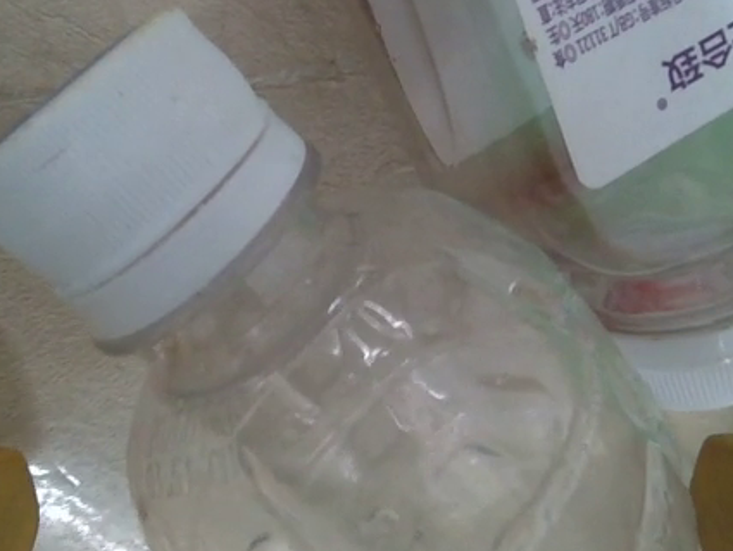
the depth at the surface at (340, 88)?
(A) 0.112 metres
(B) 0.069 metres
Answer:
(A) 0.112 metres
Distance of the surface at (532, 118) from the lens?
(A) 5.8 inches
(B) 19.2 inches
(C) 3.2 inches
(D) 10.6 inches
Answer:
(C) 3.2 inches
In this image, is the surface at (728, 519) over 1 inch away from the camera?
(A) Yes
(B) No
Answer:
(A) Yes
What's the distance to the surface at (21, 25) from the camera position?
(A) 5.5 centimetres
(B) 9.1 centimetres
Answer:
(B) 9.1 centimetres
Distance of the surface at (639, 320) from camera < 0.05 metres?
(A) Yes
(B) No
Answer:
(B) No
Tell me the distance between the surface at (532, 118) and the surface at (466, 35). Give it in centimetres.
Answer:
1.3 centimetres.
